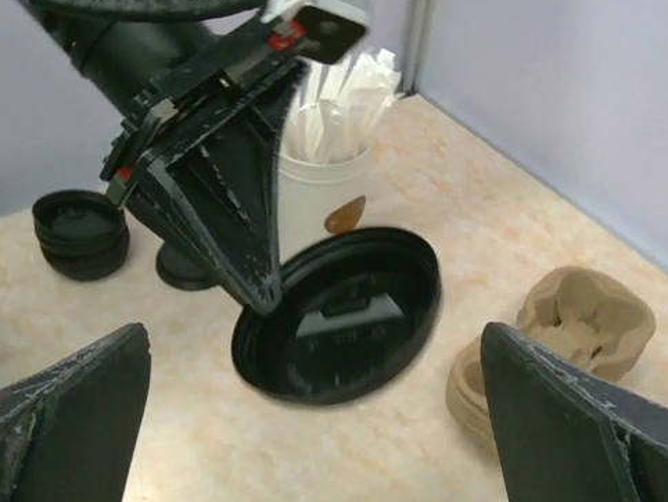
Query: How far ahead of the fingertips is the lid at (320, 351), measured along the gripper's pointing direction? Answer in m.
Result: Approximately 0.045 metres.
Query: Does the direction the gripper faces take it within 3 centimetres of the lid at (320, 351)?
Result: Nope.
